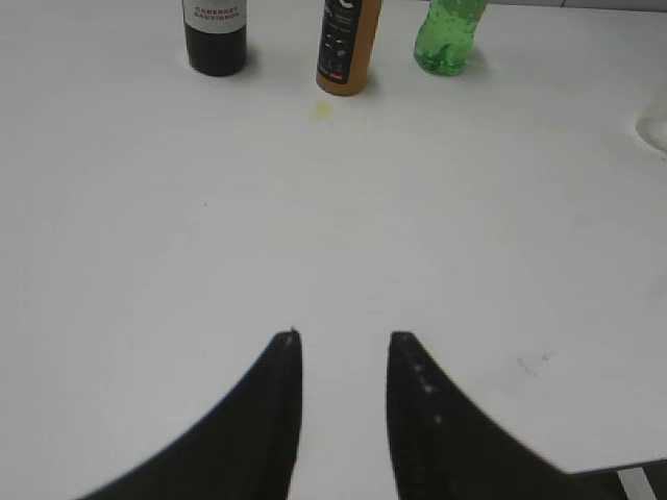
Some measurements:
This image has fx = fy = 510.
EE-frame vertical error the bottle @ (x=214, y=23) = up 8.9 cm
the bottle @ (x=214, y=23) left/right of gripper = left
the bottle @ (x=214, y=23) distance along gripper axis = 41.1 cm
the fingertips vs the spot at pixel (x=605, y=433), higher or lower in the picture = higher
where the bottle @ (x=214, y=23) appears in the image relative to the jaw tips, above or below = above
